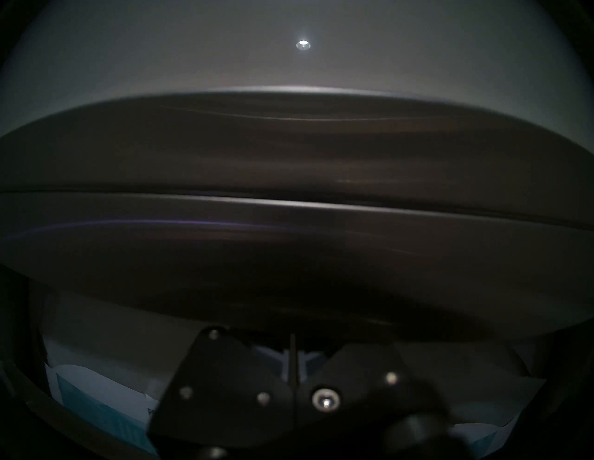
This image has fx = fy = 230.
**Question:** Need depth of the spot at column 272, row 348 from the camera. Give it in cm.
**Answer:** About 7.5cm from the camera.

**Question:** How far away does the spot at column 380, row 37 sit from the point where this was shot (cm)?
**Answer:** The camera is 5.2cm from the spot at column 380, row 37.

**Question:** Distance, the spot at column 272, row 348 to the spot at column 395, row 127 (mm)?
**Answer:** roughly 76mm

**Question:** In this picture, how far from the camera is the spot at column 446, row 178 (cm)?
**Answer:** Maybe 5.1cm.

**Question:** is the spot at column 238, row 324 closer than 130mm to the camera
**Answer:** yes

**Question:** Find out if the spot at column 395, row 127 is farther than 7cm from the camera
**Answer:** no

